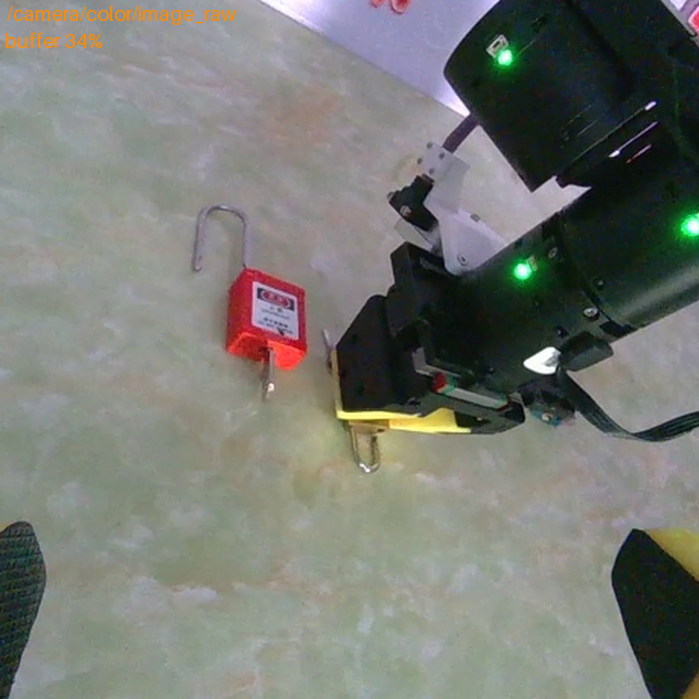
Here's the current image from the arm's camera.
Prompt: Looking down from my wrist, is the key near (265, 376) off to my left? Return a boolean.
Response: true

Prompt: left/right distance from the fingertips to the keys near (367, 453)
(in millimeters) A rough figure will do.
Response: 20 mm to the right.

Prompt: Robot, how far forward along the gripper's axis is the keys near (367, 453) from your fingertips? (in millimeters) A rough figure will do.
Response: About 185 mm along the axis.

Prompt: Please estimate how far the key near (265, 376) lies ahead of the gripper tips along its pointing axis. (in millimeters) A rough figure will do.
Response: About 189 mm along the axis.

